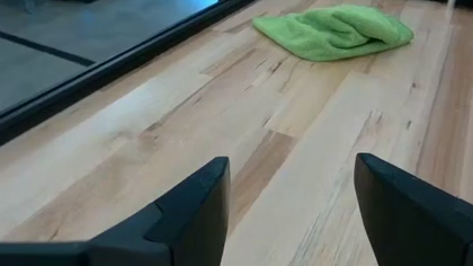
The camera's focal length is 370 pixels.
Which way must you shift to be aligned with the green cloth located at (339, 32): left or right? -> right
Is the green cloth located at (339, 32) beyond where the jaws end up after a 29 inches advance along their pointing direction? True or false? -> false
